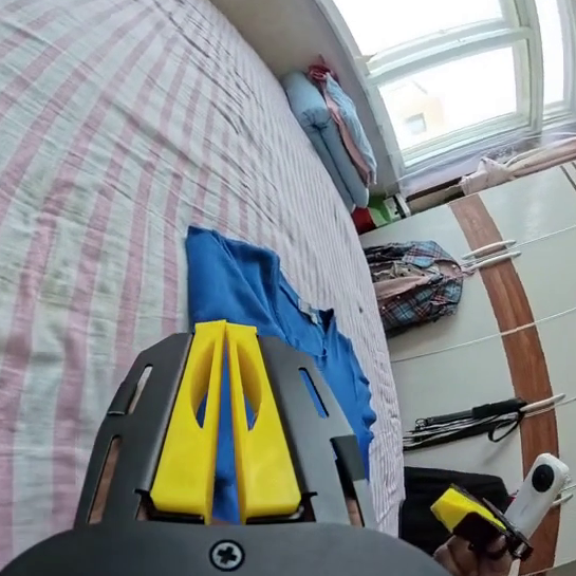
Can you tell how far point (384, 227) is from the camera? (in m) 2.210 metres
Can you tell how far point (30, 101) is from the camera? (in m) 0.143 metres
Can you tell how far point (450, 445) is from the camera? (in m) 1.470 metres
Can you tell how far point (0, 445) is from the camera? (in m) 0.082 metres
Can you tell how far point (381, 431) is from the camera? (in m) 0.769 metres
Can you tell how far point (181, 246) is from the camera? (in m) 0.267 metres
